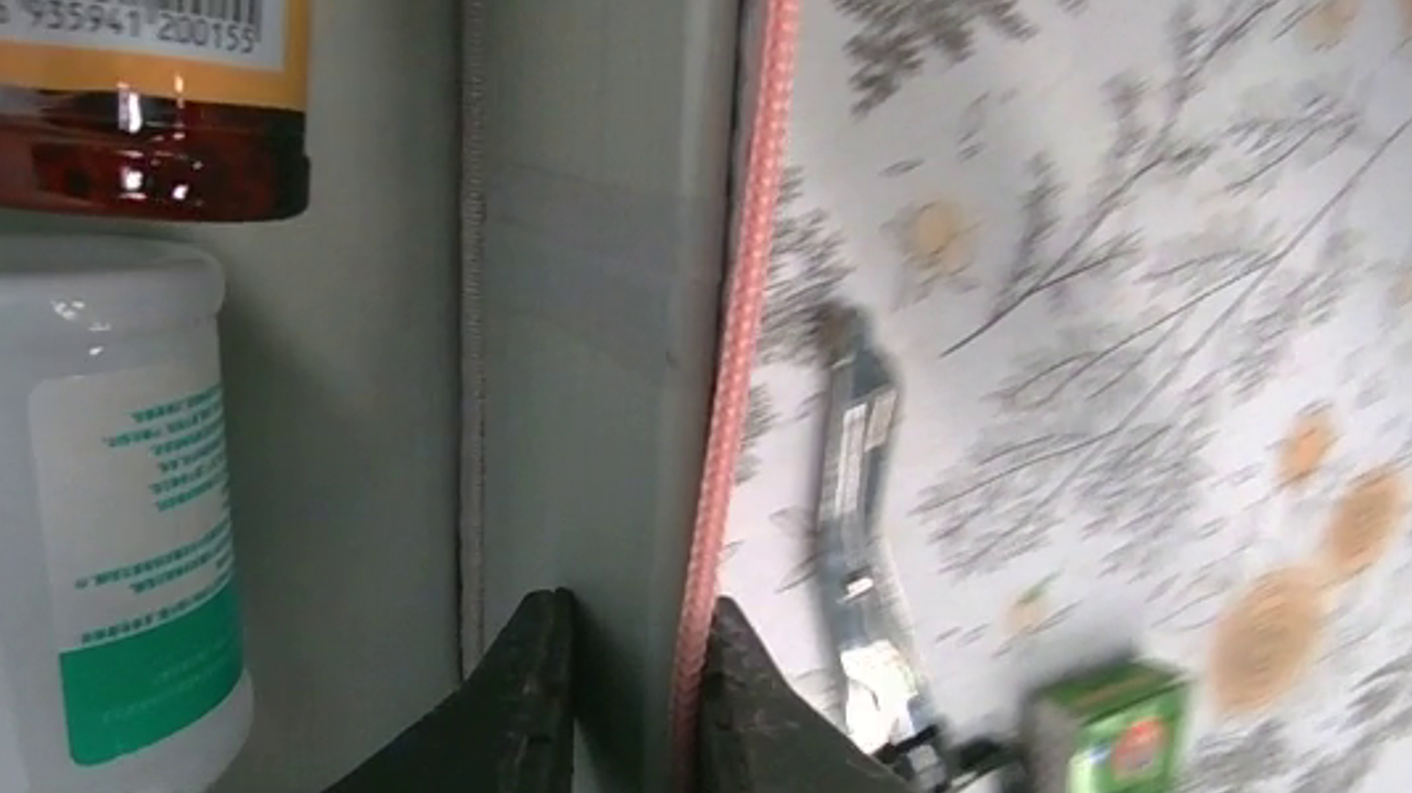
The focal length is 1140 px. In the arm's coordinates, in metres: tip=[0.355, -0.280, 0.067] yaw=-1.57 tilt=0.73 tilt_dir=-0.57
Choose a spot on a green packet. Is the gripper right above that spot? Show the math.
Green packet: pixel (1109, 715)
Where the gripper would land: (504, 501)
Offset right in the image ≈ 0.136 m
Offset up in the image ≈ -0.065 m
Image right, in the arm's axes = (cos(yaw), sin(yaw)) = (cos(-1.57), sin(-1.57)) = (0.001, -1.000)
Image up, in the arm's axes = (-sin(yaw), cos(yaw)) = (1.000, 0.001)
Move = offset right × image right + offset up × image up = 0.136 × (0.001, -1.000) + (-0.065) × (1.000, 0.001) = (-0.065, -0.136) m
New position = tip + move = (0.355, -0.280) + (-0.065, -0.136) = (0.290, -0.416) m
Distance to move = √((-0.065)² + (-0.136)²) = 0.151 m
Lined up (within 0.02 m)? 0.151 ≥ 0.02, so no
